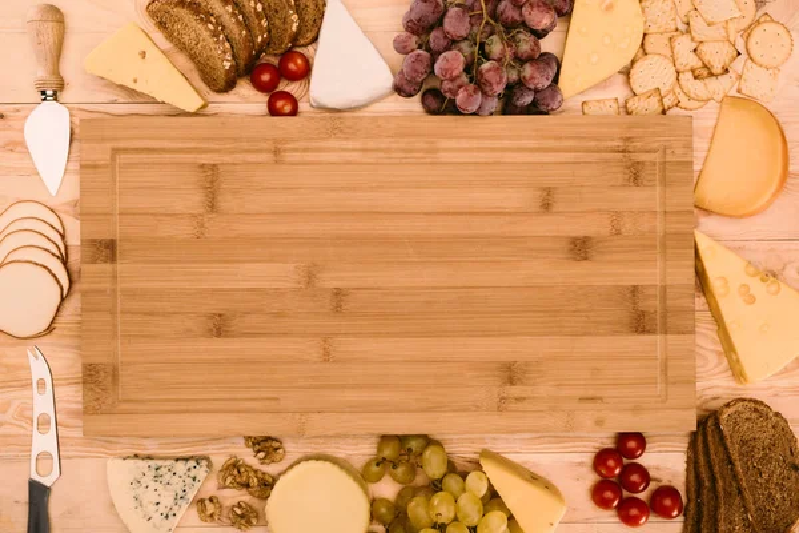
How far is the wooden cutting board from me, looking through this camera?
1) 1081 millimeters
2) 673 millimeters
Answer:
2
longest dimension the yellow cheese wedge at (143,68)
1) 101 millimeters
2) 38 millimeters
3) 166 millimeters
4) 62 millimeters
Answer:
1
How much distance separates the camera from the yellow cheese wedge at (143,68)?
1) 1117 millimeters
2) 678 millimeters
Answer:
2
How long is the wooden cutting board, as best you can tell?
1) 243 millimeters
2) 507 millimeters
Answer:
2
